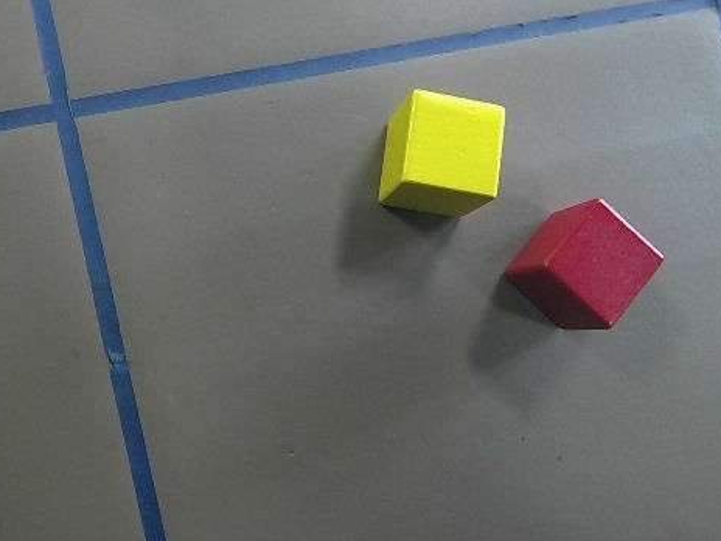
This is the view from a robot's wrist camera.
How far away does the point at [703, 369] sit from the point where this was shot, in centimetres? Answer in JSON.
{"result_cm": 44}
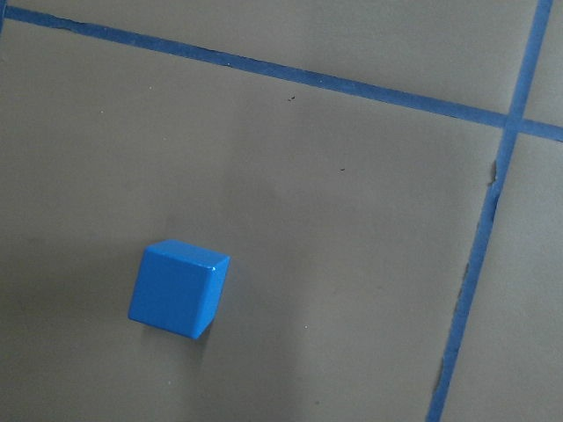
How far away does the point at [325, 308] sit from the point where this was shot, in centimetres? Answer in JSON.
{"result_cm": 31}
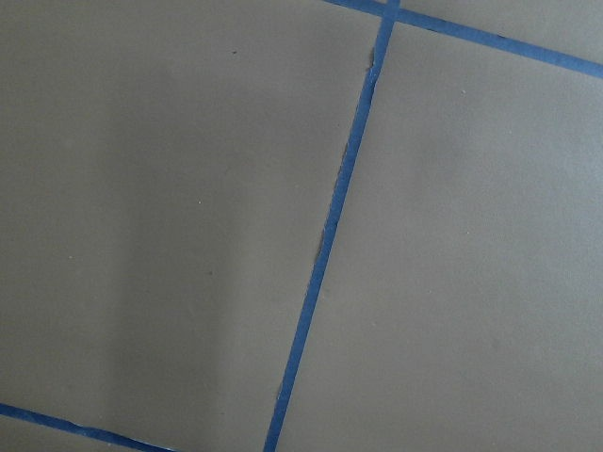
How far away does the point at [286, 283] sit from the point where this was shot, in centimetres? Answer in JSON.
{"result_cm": 36}
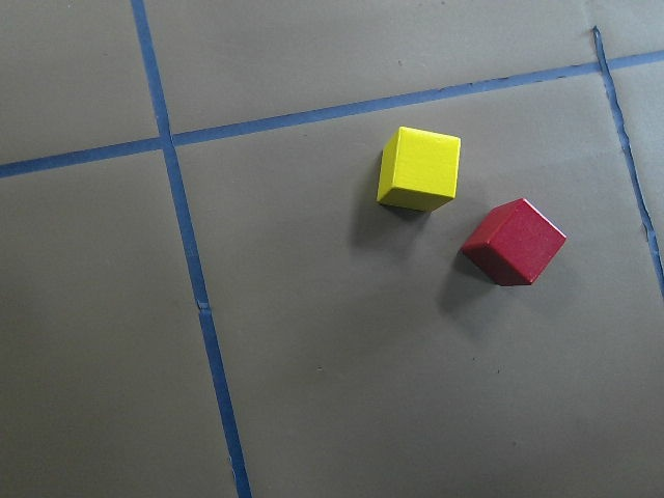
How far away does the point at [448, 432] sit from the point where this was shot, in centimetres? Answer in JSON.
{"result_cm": 39}
